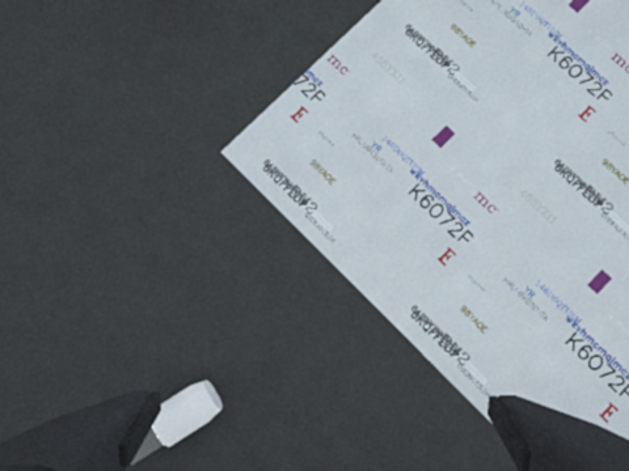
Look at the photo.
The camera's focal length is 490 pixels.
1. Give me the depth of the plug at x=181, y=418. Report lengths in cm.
18.6
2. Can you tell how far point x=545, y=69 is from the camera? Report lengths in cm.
21.3
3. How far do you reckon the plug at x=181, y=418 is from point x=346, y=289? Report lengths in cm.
8.1
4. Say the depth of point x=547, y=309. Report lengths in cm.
20.0
